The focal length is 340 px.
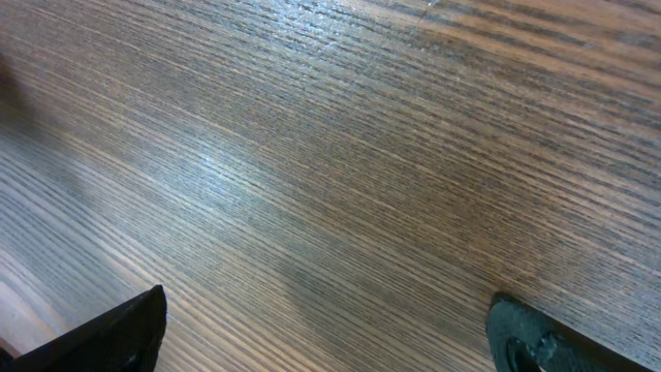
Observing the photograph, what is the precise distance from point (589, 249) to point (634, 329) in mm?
24

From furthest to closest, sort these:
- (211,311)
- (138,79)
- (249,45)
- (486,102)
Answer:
(211,311) → (138,79) → (249,45) → (486,102)

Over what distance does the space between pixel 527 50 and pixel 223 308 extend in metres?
0.142

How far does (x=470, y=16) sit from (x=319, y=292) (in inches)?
3.78

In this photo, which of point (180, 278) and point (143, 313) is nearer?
point (143, 313)

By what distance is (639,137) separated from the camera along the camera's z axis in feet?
0.231

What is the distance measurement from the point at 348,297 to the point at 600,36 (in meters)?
0.097

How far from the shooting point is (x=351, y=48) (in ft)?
0.289

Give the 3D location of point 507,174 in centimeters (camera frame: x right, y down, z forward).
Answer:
(4.5, -0.3, 8.3)

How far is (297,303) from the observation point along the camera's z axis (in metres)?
0.126

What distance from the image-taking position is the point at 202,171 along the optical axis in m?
0.124

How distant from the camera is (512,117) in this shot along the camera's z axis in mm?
78

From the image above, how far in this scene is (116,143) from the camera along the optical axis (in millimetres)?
138

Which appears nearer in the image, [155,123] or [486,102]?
[486,102]

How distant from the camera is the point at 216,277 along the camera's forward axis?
0.461 feet

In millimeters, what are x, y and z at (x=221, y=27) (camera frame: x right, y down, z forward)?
(-32, -48, 101)

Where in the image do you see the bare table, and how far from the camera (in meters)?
(309, 155), 0.104 meters

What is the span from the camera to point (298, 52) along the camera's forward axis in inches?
3.71
